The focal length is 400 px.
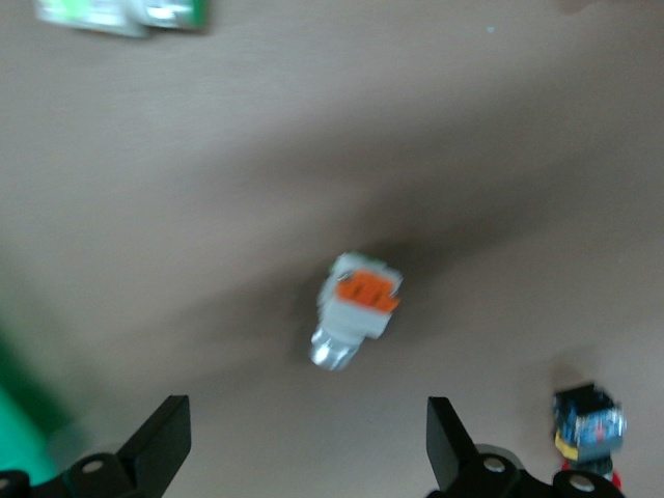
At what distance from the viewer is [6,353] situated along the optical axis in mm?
243

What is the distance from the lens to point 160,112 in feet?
0.686

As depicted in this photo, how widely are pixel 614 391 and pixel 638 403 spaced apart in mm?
28

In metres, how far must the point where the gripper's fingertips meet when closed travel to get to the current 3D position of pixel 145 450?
0.066

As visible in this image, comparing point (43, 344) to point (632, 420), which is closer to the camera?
point (43, 344)

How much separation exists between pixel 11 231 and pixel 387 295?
8.35 inches

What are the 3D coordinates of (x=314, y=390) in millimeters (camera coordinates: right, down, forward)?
(-14, 96, 282)

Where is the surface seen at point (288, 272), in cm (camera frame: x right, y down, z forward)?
(-2.9, 1.2, 24.9)

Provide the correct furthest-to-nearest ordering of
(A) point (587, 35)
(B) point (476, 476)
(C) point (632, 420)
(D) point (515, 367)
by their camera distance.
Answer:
(C) point (632, 420) > (D) point (515, 367) > (A) point (587, 35) > (B) point (476, 476)

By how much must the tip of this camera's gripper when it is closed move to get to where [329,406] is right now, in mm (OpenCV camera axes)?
(6, 47, 124)

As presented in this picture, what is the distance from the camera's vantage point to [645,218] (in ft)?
0.865

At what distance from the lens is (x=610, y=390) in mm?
314

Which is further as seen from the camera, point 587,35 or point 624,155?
point 624,155

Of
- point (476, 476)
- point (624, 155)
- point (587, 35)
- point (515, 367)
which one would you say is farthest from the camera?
point (515, 367)

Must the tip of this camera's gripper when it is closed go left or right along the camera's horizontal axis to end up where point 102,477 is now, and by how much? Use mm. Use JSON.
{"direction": "left", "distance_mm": 47}

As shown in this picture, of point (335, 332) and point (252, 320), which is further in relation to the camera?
point (252, 320)

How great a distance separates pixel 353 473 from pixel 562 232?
235 millimetres

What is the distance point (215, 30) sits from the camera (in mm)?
198

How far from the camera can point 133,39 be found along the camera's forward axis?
0.643 feet

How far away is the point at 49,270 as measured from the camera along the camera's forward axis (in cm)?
23.2

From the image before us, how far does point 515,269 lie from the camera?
0.266 meters

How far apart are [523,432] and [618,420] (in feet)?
0.219

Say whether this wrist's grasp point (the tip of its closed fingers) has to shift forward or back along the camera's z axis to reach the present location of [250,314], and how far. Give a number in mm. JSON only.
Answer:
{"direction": "forward", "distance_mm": 91}

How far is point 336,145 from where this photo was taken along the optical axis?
22.5 centimetres

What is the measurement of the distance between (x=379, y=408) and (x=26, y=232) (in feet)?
0.821

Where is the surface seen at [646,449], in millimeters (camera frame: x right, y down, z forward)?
(267, 168, 342)

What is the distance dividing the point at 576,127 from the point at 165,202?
24.4 centimetres
